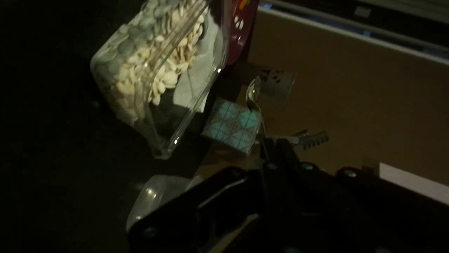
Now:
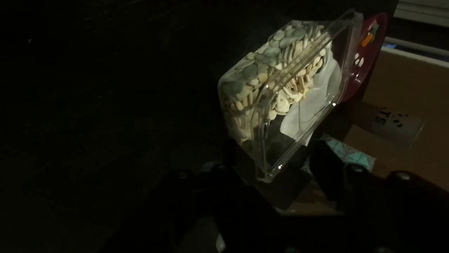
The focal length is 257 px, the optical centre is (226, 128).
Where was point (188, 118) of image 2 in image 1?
[59, 108]
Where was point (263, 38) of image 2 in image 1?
[134, 8]
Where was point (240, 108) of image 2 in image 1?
[122, 89]
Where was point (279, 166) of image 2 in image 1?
[175, 140]
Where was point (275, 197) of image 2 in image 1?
[182, 165]
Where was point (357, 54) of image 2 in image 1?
[236, 17]
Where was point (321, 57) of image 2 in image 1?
[200, 23]
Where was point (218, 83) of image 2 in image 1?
[90, 64]
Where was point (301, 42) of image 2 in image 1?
[177, 10]
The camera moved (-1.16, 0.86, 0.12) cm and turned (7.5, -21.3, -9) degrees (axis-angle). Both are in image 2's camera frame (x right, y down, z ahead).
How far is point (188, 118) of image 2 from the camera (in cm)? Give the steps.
In image 1: (59, 108)
Lens distortion: small
Corrected for the turn = (59, 108) rotated by (-7.5, 21.3, 9) degrees = (175, 127)
Parallax in x = 175 - 188 = -13 px
Pixels from centre = 175 - 226 = -51 px
Depth = (focal length × move right - pixels from centre × move ahead) / parallax = (257 × (-1.16) - (-51) × 0.12) / (-13) = (-298.12 - (-6.12)) / (-13) = -292 / (-13) = 22.5 cm
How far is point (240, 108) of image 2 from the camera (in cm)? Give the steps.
In image 1: (122, 89)
Lens distortion: small
Corrected for the turn = (122, 89) rotated by (-7.5, 21.3, 9) degrees = (227, 117)
Parallax in x = 227 - 240 = -13 px
Pixels from centre = 227 - 226 = 1 px
Depth = (focal length × move right - pixels from centre × move ahead) / parallax = (257 × (-1.16) - 1 × 0.12) / (-13) = (-298.12 - 0.12) / (-13) = -298.24 / (-13) = 22.9 cm
